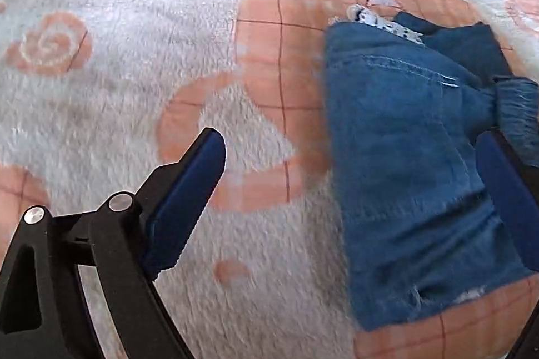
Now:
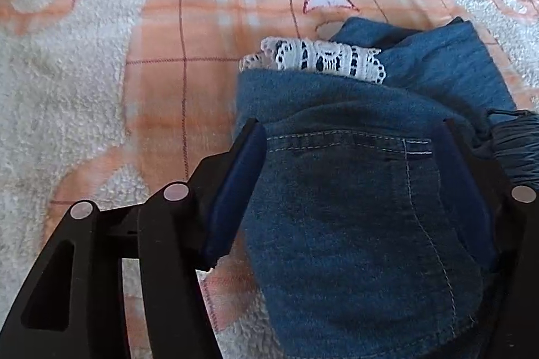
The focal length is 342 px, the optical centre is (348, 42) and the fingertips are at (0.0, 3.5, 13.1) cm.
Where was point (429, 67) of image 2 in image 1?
[455, 50]
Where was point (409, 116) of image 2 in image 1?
[444, 67]
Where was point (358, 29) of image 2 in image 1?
[406, 20]
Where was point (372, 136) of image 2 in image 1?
[420, 68]
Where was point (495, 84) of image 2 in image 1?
[502, 67]
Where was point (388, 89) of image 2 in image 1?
[427, 52]
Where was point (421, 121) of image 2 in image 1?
[448, 74]
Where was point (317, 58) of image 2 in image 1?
[382, 26]
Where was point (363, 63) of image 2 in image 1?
[410, 38]
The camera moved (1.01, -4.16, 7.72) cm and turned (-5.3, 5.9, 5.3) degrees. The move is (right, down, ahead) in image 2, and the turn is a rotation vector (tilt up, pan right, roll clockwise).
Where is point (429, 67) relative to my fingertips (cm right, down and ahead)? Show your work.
Same point in image 1: (455, 50)
Lens distortion: small
Corrected for the turn = (455, 50) rotated by (5.3, -5.9, -5.3) degrees = (417, 10)
Shift in y = 10 - 67 = -57 px
Pixels from centre = 10 - 42 = -32 px
Depth = (focal length · move down - pixels from centre · move ahead) / shift = (342 · (-4.16) - (-32) · 7.72) / (-57) = (-1422.72 - (-247.04)) / (-57) = -1175.68 / (-57) = 20.6 cm
Right of the camera = (x - centre x) · depth / focal length = (429 - 348) · 20.6 / 342 = 4.9 cm
Down from the camera = (y - centre y) · depth / focal length = (67 - 42) · 20.6 / 342 = 1.5 cm
Offset = (right, down, depth) - fingertips = (4.9, 1.5, 20.6) - (0.0, 3.5, 13.1) = (4.9, -2.0, 7.5) cm
Between the fingers? no
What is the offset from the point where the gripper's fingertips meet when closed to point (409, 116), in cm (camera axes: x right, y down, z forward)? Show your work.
Same point in image 1: (444, 67)
Lens distortion: small
Corrected for the turn = (444, 67) rotated by (5.3, -5.9, -5.3) degrees = (407, 28)
Shift in y = 28 - 116 = -88 px
Pixels from centre = 28 - 42 = -14 px
Depth = (focal length · move down - pixels from centre · move ahead) / shift = (342 · (-4.16) - (-14) · 7.72) / (-88) = (-1422.72 - (-108.08)) / (-88) = -1314.64 / (-88) = 14.9 cm
Right of the camera ≈ 2.8 cm
Down from the camera ≈ 3.3 cm
Offset = (right, down, depth) - fingertips = (2.8, 3.3, 14.9) - (0.0, 3.5, 13.1) = (2.8, -0.2, 1.8) cm
Between the fingers? no
